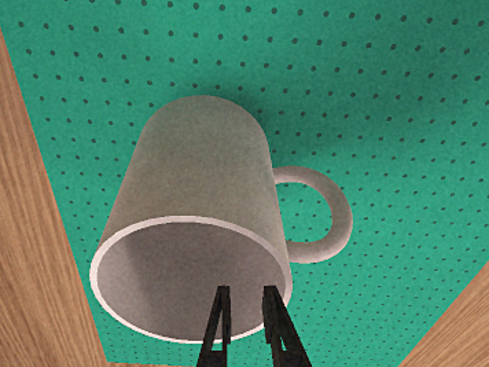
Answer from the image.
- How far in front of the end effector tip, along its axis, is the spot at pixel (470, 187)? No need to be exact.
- 12cm
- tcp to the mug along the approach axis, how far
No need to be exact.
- 7cm
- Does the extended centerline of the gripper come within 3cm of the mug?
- No
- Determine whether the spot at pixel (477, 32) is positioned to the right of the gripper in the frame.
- Yes
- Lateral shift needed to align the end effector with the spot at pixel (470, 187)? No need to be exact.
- Right: 17cm
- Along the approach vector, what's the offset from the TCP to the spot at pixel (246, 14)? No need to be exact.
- 12cm
